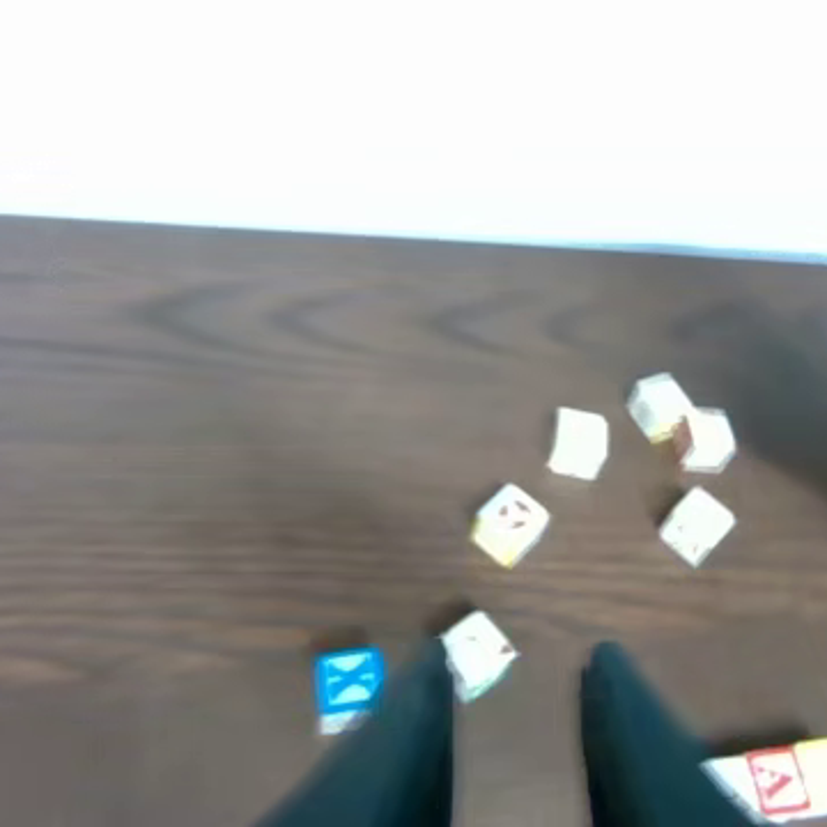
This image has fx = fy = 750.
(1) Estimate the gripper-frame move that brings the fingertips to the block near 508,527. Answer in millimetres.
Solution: It's 5 millimeters to the left, 176 millimeters down and 288 millimeters forward in the gripper's frame.
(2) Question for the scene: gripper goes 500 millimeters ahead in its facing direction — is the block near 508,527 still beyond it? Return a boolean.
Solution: False
